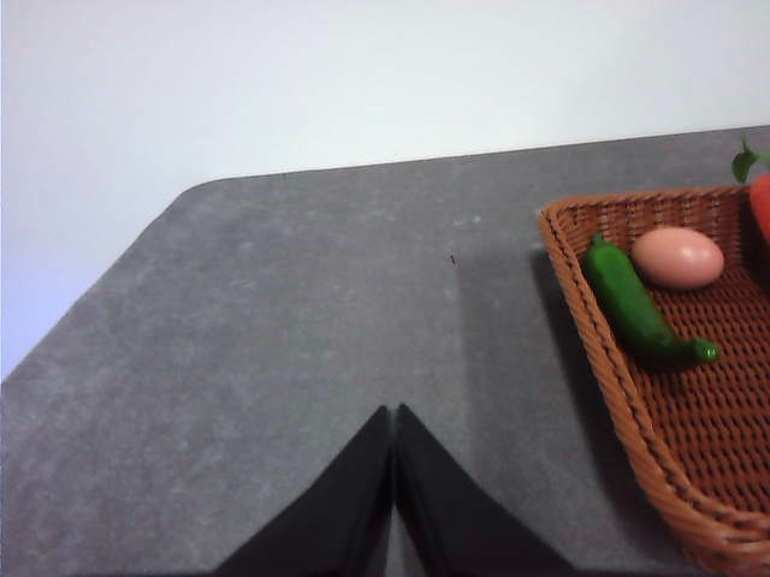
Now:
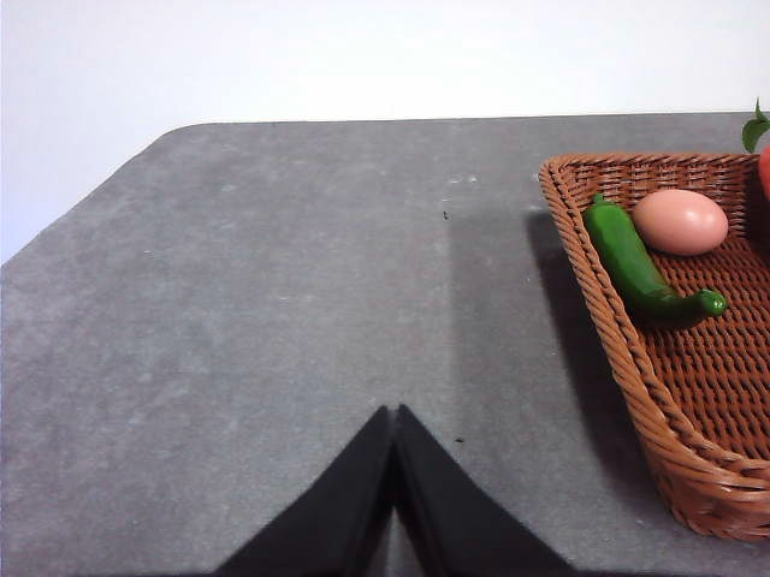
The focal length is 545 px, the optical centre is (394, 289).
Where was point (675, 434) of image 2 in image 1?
[673, 489]
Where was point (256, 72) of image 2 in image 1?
[265, 129]
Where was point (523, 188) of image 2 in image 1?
[526, 225]
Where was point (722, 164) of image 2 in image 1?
[715, 197]
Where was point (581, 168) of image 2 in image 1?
[579, 212]
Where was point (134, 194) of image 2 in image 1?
[158, 258]
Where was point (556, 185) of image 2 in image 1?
[554, 233]
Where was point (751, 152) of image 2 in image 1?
[742, 182]
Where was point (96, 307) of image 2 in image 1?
[132, 376]
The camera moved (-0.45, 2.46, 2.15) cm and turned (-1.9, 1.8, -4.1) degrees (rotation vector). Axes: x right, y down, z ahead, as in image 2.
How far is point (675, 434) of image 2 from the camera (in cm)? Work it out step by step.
In image 1: (673, 489)
Lens distortion: small
Without the rotation = (673, 489) rotated by (1.9, -1.8, 4.1) degrees = (635, 484)
Parallax in y = 484 - 434 = 50 px
Pixels from centre = 484 - 289 = 195 px
Depth = (focal length × move down - pixels from centre × move ahead) / parallax = (545 × 2.46 - 195 × 2.15) / 50 = (1340.7 - 419.25) / 50 = 921.45 / 50 = 18.4 cm
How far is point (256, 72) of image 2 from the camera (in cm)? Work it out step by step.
In image 1: (265, 129)
Lens distortion: small
Without the rotation = (265, 129) rotated by (1.9, -1.8, 4.1) degrees = (258, 98)
Parallax in y = 98 - 72 = 26 px
Pixels from centre = 98 - 289 = -191 px
Depth = (focal length × move down - pixels from centre × move ahead) / parallax = (545 × 2.46 - (-191) × 2.15) / 26 = (1340.7 - (-410.65)) / 26 = 1751.35 / 26 = 67.4 cm
